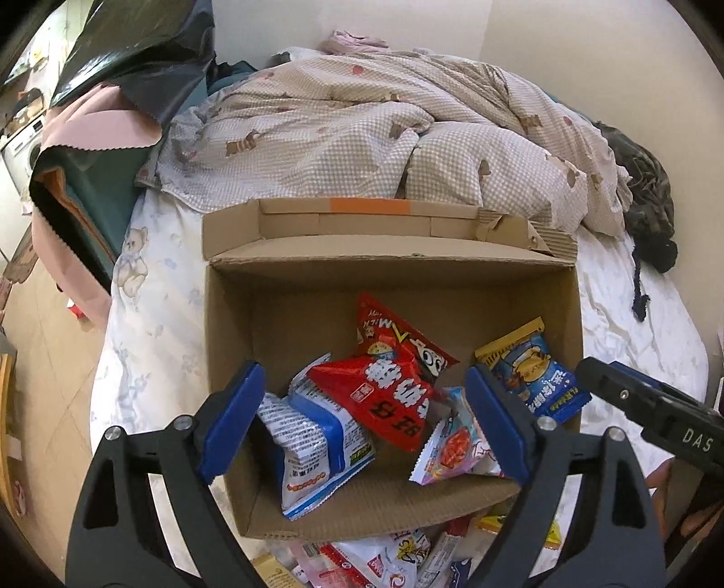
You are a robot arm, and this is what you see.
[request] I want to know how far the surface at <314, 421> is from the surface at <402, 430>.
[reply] 6.8 centimeters.
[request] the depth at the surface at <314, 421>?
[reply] 17.5 centimeters.
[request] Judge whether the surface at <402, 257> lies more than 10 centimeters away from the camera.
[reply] Yes.
